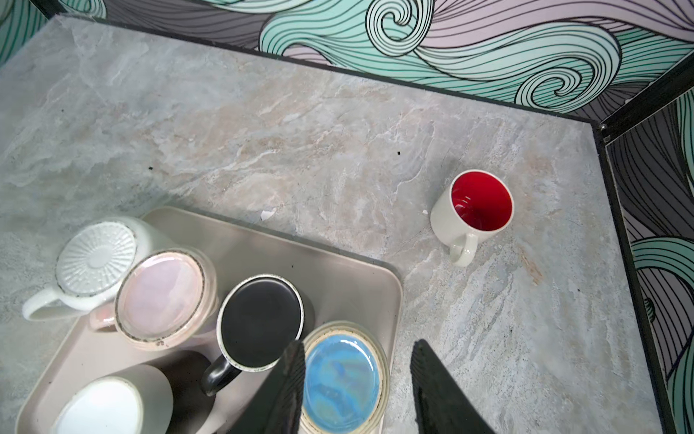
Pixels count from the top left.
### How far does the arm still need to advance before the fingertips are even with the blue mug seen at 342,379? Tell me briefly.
About 62 mm along the axis.

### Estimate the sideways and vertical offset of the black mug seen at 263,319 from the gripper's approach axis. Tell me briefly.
Move 88 mm to the left and 100 mm down.

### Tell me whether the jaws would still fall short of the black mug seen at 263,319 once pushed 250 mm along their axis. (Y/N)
N

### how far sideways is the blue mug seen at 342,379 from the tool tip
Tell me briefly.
Should be 11 mm to the left.

